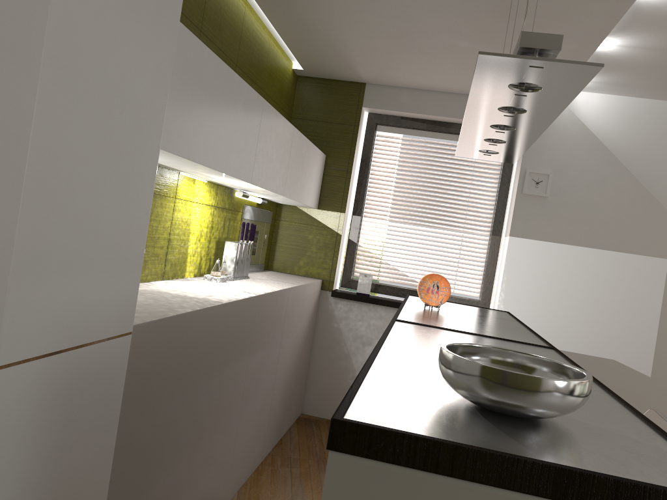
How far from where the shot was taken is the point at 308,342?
14.5 ft

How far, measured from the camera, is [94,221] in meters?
1.40

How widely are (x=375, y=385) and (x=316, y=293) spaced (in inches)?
125

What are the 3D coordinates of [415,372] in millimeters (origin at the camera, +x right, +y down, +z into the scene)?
(206, 306, 1446)

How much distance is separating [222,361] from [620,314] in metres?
2.99

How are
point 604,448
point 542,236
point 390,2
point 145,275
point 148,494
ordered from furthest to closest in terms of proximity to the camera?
point 542,236, point 390,2, point 145,275, point 148,494, point 604,448

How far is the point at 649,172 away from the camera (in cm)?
409

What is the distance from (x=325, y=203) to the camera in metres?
4.59

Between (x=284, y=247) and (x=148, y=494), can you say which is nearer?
(x=148, y=494)

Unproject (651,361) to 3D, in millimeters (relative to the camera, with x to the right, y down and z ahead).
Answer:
(2247, 789, 4079)

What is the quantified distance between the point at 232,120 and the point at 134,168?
1.04m

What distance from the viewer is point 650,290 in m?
4.08

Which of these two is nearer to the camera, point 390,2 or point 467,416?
point 467,416

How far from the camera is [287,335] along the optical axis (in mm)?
3682

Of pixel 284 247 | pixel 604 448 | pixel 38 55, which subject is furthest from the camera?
pixel 284 247

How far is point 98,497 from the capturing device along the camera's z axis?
1636 mm

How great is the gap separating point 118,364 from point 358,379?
2.50ft

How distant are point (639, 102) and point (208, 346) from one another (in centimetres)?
352

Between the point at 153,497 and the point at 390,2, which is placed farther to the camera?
the point at 390,2

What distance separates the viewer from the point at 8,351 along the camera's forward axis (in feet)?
3.87

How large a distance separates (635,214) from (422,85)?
5.88ft

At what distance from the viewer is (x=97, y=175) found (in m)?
1.39

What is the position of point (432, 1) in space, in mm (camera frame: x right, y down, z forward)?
(494, -1235, 2871)
